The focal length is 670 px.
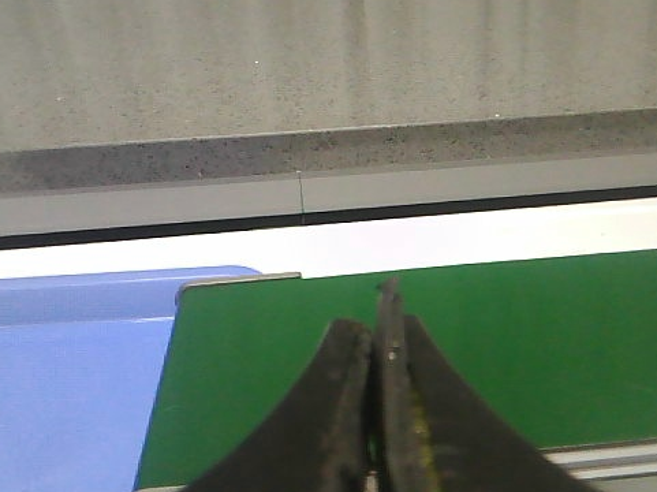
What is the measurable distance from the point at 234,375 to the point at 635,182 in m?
0.425

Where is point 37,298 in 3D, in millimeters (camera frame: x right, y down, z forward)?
(-212, 38, 511)

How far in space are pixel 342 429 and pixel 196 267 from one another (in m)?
0.458

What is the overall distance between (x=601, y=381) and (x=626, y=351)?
2.9 cm

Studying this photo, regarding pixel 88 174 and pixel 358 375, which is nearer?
pixel 358 375

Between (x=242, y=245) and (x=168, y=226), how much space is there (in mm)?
76

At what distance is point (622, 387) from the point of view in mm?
343

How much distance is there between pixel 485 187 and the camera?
60.5 centimetres

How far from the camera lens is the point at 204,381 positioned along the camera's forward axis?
0.371 m

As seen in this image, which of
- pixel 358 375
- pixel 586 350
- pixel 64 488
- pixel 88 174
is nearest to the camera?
pixel 358 375

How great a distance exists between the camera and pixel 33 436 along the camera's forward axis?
432 mm

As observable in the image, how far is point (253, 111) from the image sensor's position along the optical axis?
60.9cm

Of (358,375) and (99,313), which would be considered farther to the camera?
(99,313)

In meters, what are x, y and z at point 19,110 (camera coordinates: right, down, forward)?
(-0.283, -0.126, 0.635)

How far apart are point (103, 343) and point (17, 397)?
0.062m

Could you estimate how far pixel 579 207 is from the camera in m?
0.605

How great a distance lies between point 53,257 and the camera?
23.62 inches

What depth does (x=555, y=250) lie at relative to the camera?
1.814ft

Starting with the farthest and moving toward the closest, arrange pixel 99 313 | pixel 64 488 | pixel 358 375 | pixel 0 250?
pixel 0 250 → pixel 99 313 → pixel 64 488 → pixel 358 375

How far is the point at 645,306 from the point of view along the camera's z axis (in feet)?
1.288

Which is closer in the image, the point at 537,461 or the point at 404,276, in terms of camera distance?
the point at 537,461

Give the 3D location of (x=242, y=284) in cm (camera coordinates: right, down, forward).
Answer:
(-5.5, 2.5, 43.8)

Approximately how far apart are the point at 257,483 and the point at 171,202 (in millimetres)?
560
